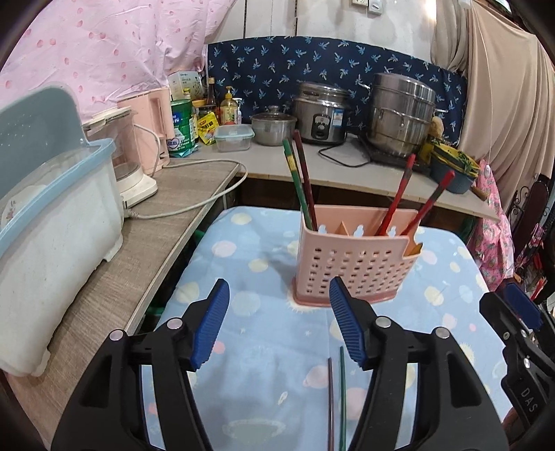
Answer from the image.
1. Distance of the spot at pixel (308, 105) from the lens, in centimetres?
Seen from the camera, the spot at pixel (308, 105) lies at a depth of 74.3 centimetres.
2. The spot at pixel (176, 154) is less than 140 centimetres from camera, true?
Yes.
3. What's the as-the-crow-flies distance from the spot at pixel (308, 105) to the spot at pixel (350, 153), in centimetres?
The actual distance between the spot at pixel (308, 105) and the spot at pixel (350, 153) is close to 26.0 centimetres.
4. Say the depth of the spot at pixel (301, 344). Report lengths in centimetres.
The spot at pixel (301, 344) appears at a camera distance of 26.7 centimetres.
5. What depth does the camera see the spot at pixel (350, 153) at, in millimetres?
The spot at pixel (350, 153) is at a depth of 802 millimetres.
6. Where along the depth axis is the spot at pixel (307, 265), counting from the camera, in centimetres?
Relative to the camera, the spot at pixel (307, 265) sits at a depth of 27.1 centimetres.
